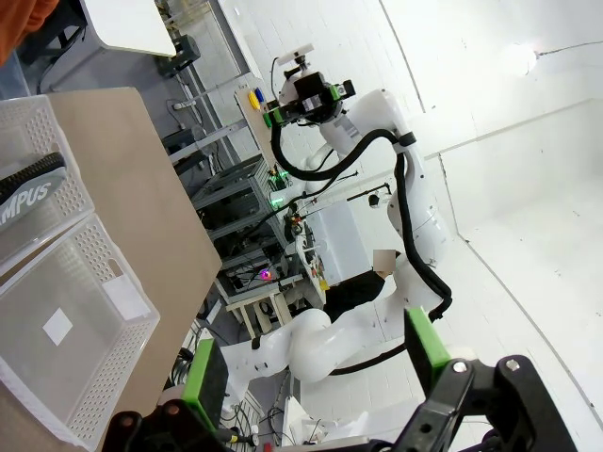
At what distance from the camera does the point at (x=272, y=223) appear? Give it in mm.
2520 mm
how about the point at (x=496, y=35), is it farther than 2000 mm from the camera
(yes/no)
yes
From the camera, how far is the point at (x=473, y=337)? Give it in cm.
273.9 cm
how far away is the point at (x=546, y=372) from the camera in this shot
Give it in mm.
2004 mm
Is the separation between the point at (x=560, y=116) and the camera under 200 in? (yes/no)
yes
